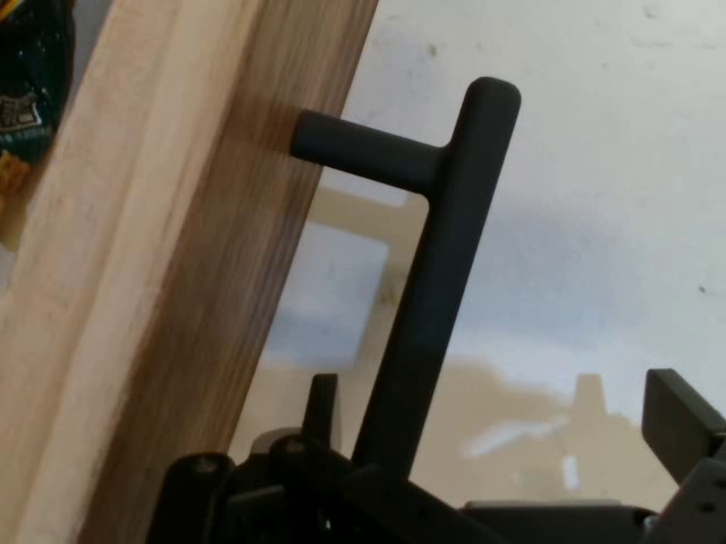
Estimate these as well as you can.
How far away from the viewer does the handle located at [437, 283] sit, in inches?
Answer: 6.5
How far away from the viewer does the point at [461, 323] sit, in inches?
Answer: 9.5
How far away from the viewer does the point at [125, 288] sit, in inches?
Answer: 4.3
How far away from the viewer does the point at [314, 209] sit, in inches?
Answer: 9.8
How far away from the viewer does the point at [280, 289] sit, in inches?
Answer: 9.5
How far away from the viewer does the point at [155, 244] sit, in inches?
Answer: 4.4
